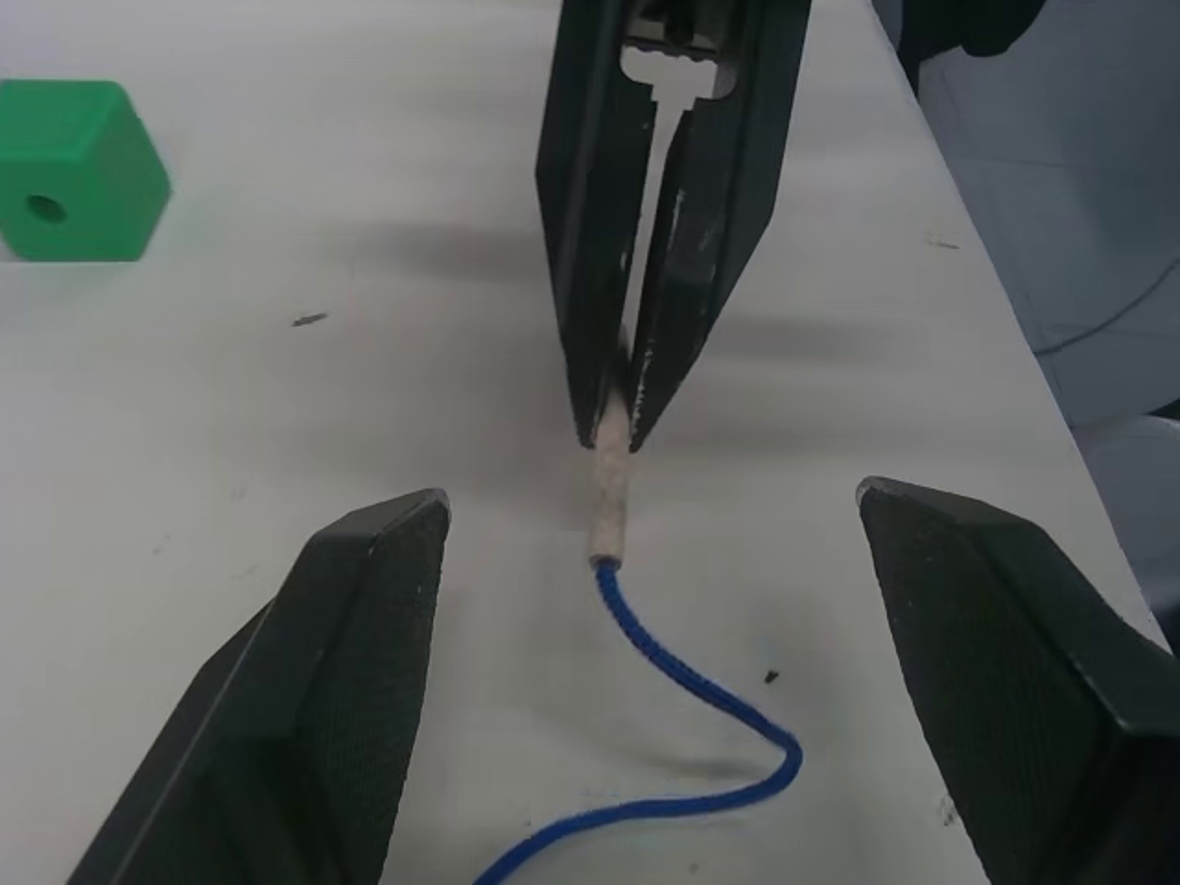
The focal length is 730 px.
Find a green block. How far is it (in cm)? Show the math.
Location: (74, 170)
Edge pixels: (85, 82), (85, 260)
Size in the image = 260 - 82 = 178 px
Actual size ~ 4.0 cm
Distance from the camera = focal length * actual size / size in the image = 730 * 4.0 / 178 = 16.4 cm
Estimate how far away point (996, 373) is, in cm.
16.4
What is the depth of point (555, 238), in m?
0.102
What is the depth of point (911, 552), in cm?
8.7
